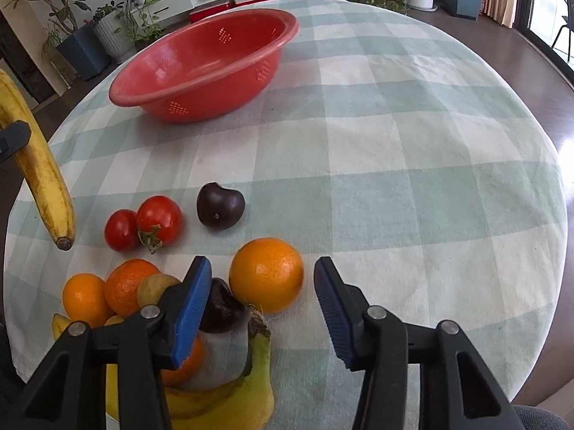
<question>Find the distance between the large orange at column 266, row 274 and the camera.</question>
<answer>Approximately 113 mm.</answer>
<question>What's the depth of the green-and-white checked cloth at column 408, row 157 in this frame?</question>
<answer>It's 156 mm away.</answer>
<question>Verify: width of the dark plum at column 221, row 206 > 60 mm? Reply YES or NO.</question>
<answer>NO</answer>
<question>Find the depth of the red bowl at column 205, row 64.</question>
<answer>289 mm.</answer>
